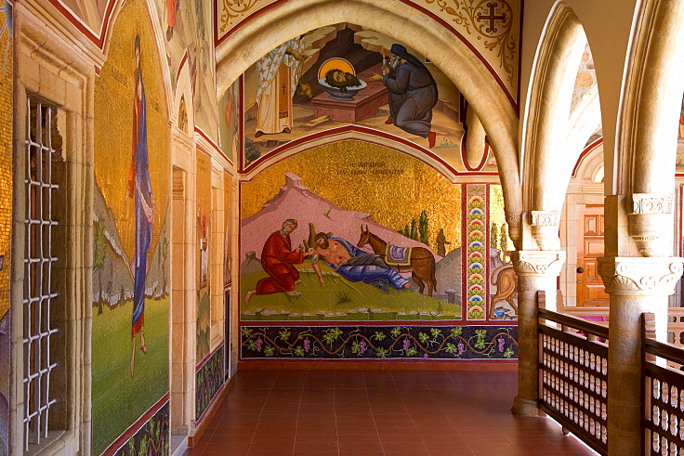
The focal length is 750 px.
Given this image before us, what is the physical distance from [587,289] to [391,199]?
3.81 m

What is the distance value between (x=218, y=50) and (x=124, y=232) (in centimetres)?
438

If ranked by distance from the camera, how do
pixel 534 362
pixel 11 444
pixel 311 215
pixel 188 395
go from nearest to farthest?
pixel 11 444 → pixel 188 395 → pixel 534 362 → pixel 311 215

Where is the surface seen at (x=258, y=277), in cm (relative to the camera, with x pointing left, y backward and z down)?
(134, -1206, 80)

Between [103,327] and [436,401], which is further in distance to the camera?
[436,401]

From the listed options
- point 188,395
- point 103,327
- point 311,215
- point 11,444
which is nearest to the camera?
point 11,444

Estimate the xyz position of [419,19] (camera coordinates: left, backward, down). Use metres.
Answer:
(-0.88, -8.53, -2.36)

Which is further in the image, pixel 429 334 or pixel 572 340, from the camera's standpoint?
pixel 429 334

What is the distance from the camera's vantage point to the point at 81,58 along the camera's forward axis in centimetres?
363

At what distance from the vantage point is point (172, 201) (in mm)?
6690

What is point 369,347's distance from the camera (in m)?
12.1

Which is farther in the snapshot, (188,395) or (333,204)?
(333,204)

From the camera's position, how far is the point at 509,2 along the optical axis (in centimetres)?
849

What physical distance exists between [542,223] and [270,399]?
13.1 feet

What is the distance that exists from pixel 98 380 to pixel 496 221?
9.21 metres

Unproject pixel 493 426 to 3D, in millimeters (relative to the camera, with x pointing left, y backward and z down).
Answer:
(-1628, -7941, 2143)

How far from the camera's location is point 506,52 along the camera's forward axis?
8548mm

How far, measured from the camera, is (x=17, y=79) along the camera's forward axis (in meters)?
2.89

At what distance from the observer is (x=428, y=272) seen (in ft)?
40.1

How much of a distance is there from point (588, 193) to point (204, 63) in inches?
304

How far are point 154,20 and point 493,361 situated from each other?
8582mm

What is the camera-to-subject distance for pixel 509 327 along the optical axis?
481 inches

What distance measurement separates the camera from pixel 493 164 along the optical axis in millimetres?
12217
